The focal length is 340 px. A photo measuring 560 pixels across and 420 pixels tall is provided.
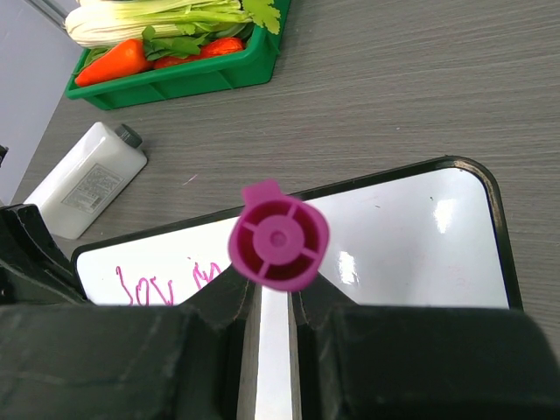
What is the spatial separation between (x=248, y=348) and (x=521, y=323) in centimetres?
5.4

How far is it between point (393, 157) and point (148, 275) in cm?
23.7

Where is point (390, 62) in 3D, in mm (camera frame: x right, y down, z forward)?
(117, -157, 364)

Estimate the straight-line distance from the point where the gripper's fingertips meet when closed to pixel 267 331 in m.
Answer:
0.09

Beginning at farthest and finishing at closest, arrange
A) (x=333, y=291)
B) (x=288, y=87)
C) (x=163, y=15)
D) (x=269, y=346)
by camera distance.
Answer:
(x=163, y=15) → (x=288, y=87) → (x=269, y=346) → (x=333, y=291)

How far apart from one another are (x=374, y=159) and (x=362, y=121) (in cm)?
4.8

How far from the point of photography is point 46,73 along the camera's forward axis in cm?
70.6

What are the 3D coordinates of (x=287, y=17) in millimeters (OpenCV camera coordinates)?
(8, -263, 465)

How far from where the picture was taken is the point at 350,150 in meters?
0.35

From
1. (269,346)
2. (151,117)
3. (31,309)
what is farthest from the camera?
(151,117)

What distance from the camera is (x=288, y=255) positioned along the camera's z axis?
0.06m

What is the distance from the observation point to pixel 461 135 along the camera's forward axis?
0.995 feet

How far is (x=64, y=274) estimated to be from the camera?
0.921ft

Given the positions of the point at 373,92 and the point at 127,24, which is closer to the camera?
the point at 373,92

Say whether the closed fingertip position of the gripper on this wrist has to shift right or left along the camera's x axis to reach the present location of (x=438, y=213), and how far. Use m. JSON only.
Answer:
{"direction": "right", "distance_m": 0.078}

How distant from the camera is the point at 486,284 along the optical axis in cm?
16.3

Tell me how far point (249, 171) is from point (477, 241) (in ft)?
0.91

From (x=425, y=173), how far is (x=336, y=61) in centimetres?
28.4

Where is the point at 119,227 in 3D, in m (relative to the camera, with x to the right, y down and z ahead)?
(-0.221, 0.025, 0.465)

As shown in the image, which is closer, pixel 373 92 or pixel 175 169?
pixel 373 92

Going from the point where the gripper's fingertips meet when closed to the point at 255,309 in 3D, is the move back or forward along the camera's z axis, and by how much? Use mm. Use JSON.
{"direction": "back", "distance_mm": 58}

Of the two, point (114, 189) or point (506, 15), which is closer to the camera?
point (506, 15)

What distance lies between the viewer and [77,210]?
46.3 cm

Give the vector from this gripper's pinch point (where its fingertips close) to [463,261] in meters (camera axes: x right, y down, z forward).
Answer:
(0.090, 0.007, 0.014)

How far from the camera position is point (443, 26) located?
35.1 cm

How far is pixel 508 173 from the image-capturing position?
0.903 feet

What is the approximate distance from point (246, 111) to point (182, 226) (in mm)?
254
